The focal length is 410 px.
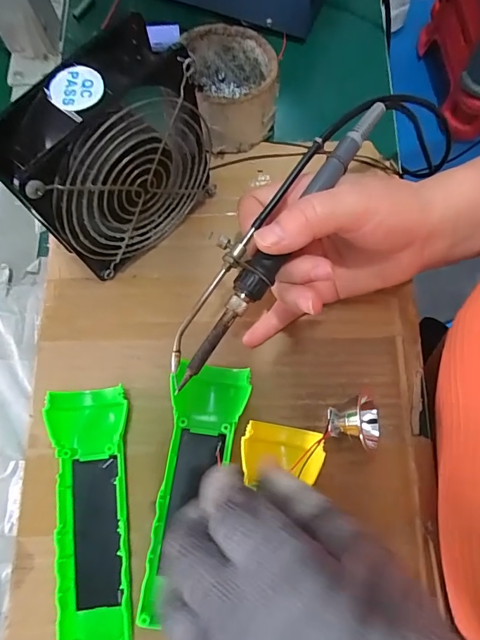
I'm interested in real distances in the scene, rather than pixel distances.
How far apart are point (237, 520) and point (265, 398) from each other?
141 mm

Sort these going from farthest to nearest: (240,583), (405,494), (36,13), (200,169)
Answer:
(36,13) → (200,169) → (405,494) → (240,583)

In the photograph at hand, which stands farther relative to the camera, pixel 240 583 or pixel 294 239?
pixel 294 239

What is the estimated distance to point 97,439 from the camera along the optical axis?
278 millimetres

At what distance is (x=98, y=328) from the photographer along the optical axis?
31.1 cm

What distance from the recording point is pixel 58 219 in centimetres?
24.5

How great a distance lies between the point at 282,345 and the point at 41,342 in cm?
17.9

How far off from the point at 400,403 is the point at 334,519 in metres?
0.139

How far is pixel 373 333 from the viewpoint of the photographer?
304 mm

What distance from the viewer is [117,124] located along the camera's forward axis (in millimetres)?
226

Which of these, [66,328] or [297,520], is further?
[66,328]

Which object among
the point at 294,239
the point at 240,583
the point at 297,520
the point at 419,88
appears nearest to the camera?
the point at 240,583

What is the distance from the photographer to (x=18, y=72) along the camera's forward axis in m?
0.400

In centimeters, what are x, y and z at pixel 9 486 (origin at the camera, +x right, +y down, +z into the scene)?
(-15.8, 11.5, 28.1)

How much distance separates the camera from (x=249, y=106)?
32.0 centimetres

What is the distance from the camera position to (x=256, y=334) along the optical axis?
0.982 ft

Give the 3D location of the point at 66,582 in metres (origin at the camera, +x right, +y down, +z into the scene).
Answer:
(-0.107, 0.163, 0.246)

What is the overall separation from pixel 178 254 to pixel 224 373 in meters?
0.103

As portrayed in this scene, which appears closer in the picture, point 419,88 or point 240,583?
point 240,583

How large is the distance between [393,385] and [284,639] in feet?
0.664

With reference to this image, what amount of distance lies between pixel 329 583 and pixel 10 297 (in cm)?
30.8

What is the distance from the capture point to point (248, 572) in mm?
138

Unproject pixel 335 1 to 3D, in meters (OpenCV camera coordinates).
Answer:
(0.093, -0.304, 0.415)
